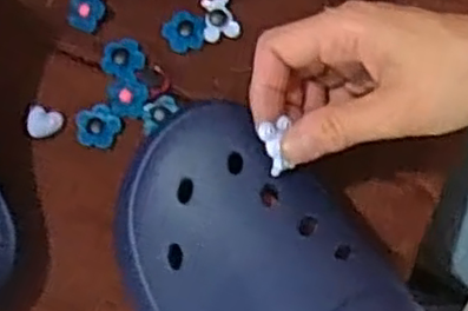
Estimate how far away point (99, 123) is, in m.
0.45
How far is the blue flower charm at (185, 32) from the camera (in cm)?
46.3
